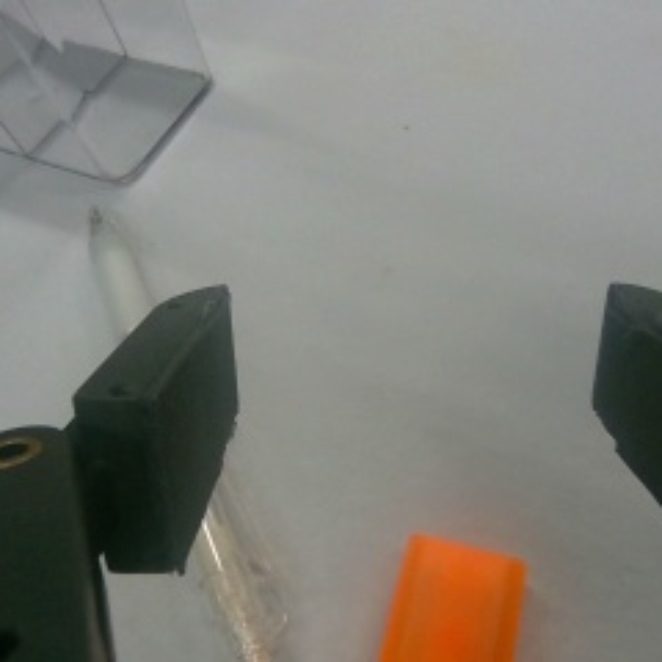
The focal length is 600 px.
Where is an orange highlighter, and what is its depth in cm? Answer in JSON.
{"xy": [453, 622], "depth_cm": 11.2}
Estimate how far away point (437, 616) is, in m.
0.112
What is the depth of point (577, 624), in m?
0.124
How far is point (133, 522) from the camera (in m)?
0.073
